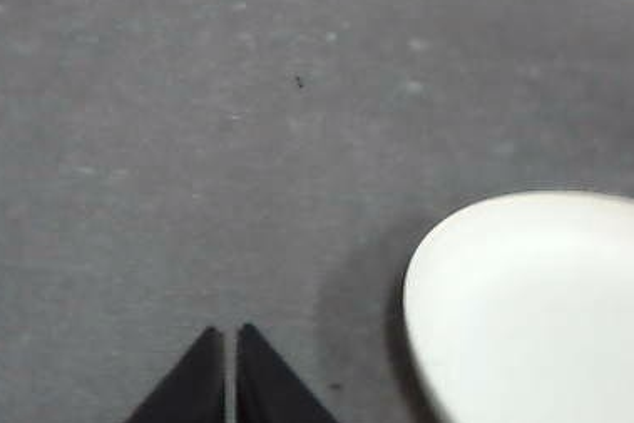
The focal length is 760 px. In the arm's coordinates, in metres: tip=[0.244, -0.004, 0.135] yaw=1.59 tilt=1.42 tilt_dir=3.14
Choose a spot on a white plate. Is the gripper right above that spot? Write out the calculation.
White plate: pixel (581, 323)
Where the gripper would land: below the image
Error right in the image: about 0.157 m
Error up in the image: about 0.147 m
Image right, in the arm's axes = (cos(yaw), sin(yaw)) = (cos(1.59), sin(1.59)) = (-0.019, 1.000)
Image up, in the arm's axes = (-sin(yaw), cos(yaw)) = (-1.000, -0.019)
Move = error right * image right + error up * image up = 0.157 * (-0.019, 1.000) + 0.147 * (-1.000, -0.019) = (-0.150, 0.154) m
Target = tip + move = (0.244, -0.004) + (-0.150, 0.154) = (0.094, 0.150) m
Distance to move = sqrt((-0.150)^2 + 0.154^2) = 0.215 m
Lined up (within 0.02 m)? 0.215 >= 0.02, so no
